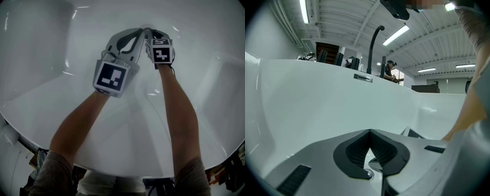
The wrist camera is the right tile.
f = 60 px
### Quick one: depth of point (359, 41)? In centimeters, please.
237.1 cm.

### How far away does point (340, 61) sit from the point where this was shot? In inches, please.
12.0 in.

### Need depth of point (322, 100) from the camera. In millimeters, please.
257 mm.

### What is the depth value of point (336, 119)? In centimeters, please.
28.9 cm.

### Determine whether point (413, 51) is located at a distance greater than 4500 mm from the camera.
No.

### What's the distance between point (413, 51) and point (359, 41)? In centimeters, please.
267.9 cm.

